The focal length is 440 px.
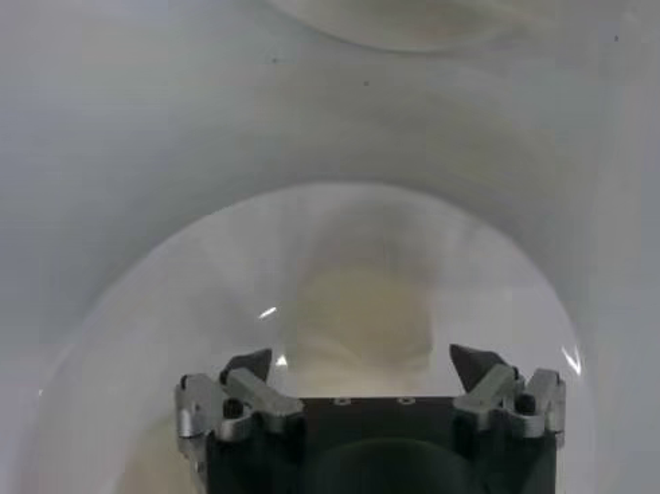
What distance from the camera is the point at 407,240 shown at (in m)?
0.240

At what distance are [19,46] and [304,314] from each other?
0.189 m

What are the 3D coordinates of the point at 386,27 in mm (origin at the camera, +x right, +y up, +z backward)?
(32, 125, -253)

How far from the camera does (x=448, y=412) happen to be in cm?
15.5

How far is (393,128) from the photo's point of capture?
256 millimetres

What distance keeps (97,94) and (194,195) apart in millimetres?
66

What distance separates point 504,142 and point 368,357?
0.512ft

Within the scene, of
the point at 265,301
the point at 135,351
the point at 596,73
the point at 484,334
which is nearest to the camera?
the point at 135,351

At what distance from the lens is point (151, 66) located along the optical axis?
226mm

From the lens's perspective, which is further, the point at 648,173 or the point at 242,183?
the point at 648,173

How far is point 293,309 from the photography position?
239mm

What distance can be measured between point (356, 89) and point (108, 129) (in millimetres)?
132

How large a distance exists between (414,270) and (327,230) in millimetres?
57

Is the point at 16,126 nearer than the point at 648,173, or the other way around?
the point at 16,126

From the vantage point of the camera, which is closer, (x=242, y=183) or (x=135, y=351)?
(x=135, y=351)

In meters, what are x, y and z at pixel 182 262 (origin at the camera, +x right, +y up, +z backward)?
(-0.069, -0.007, -0.208)

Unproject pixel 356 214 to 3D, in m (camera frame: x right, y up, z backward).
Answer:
(0.014, 0.017, -0.227)

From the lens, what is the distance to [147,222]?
227 mm

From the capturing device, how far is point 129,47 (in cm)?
22.3

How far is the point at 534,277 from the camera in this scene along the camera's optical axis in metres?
0.251

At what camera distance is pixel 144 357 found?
0.216 m

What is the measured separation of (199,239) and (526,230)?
19.9 cm

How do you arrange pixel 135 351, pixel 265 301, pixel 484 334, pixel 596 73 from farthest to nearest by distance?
1. pixel 596 73
2. pixel 484 334
3. pixel 265 301
4. pixel 135 351
